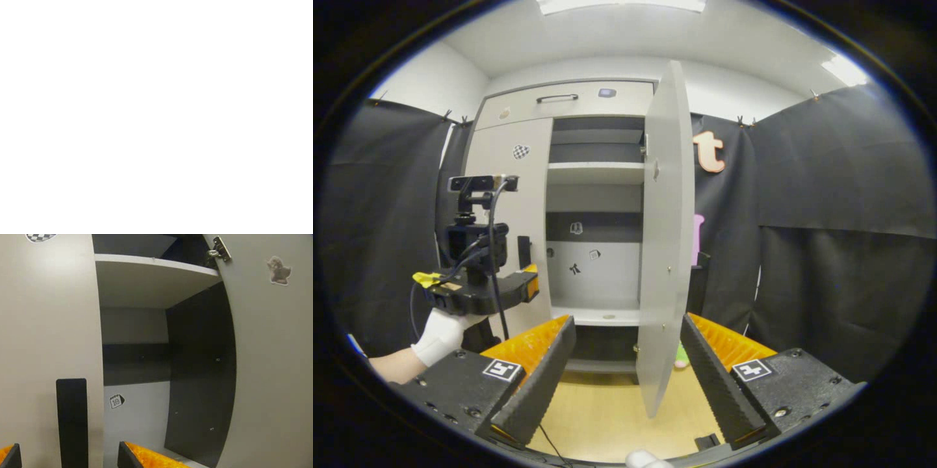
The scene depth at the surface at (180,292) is 40 cm.
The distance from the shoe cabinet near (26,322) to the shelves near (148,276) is 21 cm.
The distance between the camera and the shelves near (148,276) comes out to 30 cm.
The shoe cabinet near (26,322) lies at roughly 17 cm from the camera.
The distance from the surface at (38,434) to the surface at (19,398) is 5 cm.
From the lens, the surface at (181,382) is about 49 cm away.
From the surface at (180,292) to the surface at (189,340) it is 12 cm.
